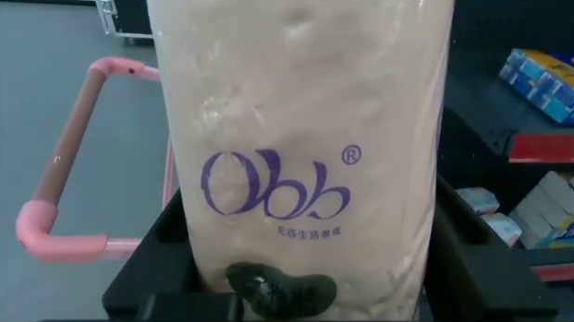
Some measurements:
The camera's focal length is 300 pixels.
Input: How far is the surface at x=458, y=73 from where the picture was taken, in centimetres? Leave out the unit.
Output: 54.3
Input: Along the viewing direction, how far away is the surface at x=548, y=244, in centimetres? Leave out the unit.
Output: 76.7
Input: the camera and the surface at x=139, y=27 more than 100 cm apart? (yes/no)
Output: yes
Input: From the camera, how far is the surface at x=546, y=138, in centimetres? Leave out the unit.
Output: 41.8
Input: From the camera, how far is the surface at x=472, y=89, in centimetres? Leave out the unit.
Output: 50.1
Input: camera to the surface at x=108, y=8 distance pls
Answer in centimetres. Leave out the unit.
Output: 182.3
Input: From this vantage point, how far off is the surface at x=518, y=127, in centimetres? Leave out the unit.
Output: 42.3
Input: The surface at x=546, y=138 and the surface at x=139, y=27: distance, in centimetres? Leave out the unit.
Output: 215.8
